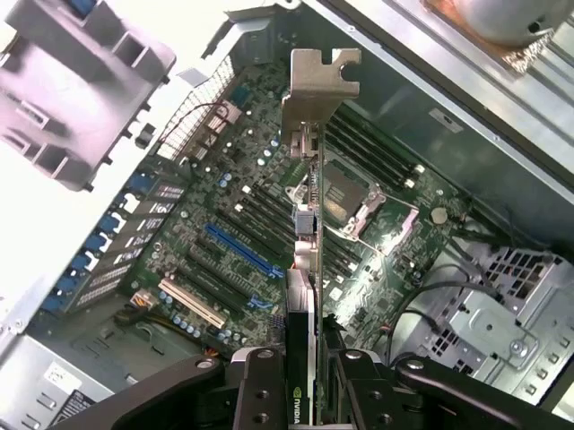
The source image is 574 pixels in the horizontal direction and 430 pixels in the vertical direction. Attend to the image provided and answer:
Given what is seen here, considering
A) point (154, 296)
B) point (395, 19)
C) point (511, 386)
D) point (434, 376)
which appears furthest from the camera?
point (395, 19)

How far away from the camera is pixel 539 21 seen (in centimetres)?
41.0

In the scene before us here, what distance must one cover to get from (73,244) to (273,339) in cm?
20.0

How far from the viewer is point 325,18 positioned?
10.26 inches

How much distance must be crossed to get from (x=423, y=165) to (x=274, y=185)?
6.91 inches

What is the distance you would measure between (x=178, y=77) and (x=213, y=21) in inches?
2.28

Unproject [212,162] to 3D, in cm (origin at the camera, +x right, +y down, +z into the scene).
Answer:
(-8.5, -6.5, 40.5)

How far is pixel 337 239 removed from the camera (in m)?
0.412

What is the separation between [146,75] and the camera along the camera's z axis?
409 mm

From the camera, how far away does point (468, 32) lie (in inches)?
16.97

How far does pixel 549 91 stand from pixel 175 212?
0.487 meters

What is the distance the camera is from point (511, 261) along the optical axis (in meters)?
0.400

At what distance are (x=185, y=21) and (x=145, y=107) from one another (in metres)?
0.115

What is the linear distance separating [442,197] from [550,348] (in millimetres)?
185

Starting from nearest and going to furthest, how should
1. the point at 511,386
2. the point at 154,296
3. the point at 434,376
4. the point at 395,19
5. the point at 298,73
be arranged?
1. the point at 434,376
2. the point at 298,73
3. the point at 511,386
4. the point at 154,296
5. the point at 395,19

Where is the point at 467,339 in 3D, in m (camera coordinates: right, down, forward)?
(0.177, 0.118, 0.341)

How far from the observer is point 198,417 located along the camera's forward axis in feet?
0.308

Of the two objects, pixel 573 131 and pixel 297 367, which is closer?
pixel 297 367

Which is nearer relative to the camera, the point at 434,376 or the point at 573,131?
the point at 434,376

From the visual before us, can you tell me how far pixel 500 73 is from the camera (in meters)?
0.440

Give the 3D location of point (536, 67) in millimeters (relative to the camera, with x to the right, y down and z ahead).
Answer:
(317, -192, 441)

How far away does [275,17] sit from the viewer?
0.278 m

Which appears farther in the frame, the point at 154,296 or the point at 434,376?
the point at 154,296
